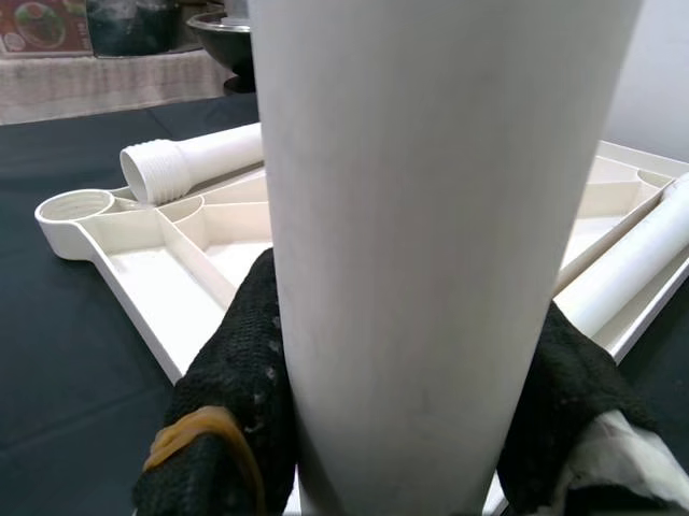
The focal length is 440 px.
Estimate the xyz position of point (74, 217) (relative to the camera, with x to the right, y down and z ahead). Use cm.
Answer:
(-21.1, -2.9, 32.9)

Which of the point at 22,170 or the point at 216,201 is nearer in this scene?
the point at 216,201

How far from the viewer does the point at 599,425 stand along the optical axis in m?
0.06

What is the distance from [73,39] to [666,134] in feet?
3.67

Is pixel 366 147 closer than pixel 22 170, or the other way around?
pixel 366 147

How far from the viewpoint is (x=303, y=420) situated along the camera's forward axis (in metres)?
0.06

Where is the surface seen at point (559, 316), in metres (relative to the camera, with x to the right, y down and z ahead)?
(0.035, 0.010, 0.071)

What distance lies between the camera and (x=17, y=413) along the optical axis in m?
0.23

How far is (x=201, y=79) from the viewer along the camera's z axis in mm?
1060

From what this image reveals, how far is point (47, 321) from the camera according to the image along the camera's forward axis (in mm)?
282

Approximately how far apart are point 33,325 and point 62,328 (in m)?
0.02

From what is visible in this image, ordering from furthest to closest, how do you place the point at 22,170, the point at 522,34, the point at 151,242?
the point at 22,170 > the point at 151,242 > the point at 522,34

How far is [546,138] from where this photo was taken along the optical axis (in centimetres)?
4.8

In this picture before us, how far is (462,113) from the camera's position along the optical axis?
4.5cm

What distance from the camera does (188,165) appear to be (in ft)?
1.09

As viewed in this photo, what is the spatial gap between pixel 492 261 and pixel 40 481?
0.795 feet

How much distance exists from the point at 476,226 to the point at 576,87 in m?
0.02

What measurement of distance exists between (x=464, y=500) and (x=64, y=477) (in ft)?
0.71

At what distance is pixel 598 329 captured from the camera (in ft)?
0.85

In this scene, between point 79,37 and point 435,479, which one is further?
point 79,37

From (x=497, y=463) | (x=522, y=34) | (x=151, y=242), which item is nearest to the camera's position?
(x=522, y=34)

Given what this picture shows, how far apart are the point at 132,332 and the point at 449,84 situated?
28.5 centimetres

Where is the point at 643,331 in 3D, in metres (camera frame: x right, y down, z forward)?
(0.175, 0.046, 0.258)
